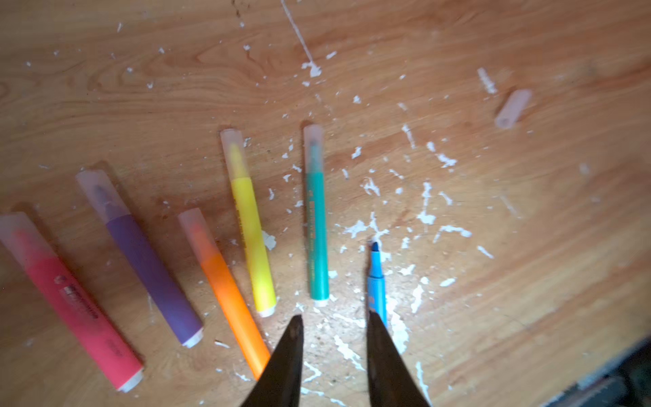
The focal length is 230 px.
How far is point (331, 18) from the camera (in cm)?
20.3
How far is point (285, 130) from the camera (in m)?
0.190
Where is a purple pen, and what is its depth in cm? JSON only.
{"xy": [175, 307], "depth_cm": 15.8}
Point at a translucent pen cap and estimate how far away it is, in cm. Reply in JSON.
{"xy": [105, 199], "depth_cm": 15.5}
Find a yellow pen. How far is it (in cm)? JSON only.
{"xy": [231, 136], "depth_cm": 17.3}
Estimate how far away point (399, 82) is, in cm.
21.1
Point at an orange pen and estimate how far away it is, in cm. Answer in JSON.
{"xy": [193, 222], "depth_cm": 16.3}
